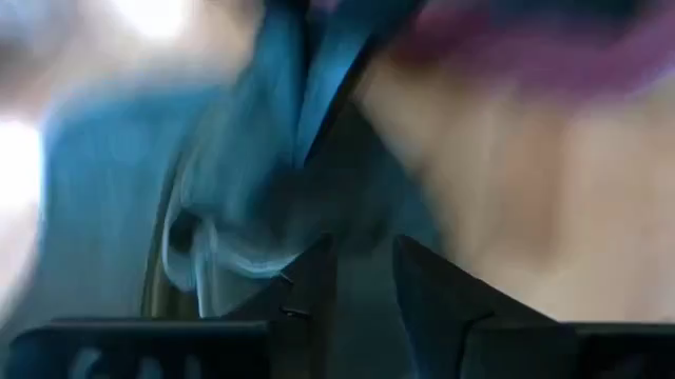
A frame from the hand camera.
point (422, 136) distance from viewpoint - 214 mm
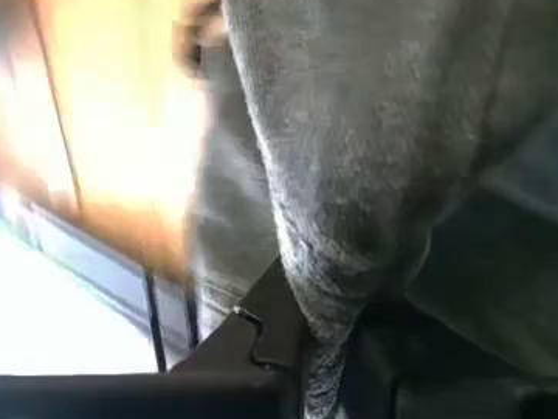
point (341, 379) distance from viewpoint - 84 mm
